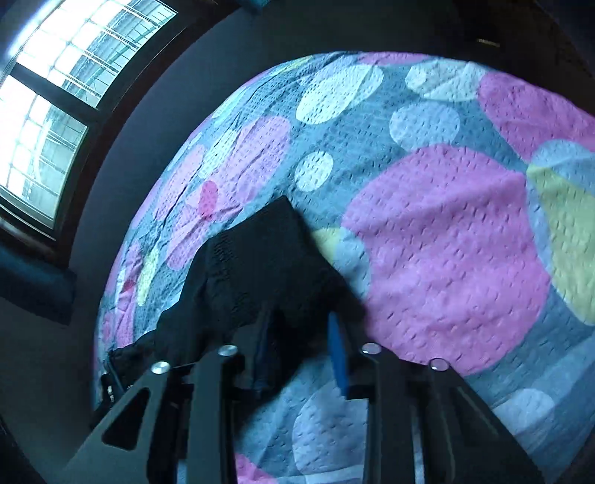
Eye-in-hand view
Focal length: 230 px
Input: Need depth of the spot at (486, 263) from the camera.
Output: Approximately 3.1 in
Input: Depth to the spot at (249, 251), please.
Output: Approximately 6.0 in
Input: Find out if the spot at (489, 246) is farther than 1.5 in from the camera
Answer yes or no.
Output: Yes
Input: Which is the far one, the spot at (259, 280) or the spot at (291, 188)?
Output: The spot at (291, 188)
